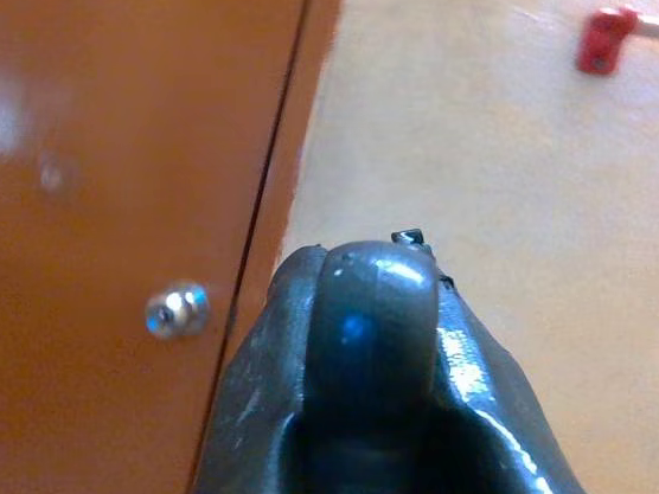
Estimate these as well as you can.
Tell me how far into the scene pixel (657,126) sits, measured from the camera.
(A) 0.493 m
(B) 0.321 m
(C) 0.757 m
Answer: (A)
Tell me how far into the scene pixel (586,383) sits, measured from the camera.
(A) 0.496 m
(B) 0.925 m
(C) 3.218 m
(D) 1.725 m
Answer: (A)
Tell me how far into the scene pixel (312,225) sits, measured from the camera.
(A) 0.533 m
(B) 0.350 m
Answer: (A)
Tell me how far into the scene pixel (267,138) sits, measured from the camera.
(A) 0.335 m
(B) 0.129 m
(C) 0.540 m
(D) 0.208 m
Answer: (C)
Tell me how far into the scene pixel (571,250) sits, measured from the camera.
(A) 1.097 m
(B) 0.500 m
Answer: (B)
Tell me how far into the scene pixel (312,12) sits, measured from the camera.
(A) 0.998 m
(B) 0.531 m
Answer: (B)
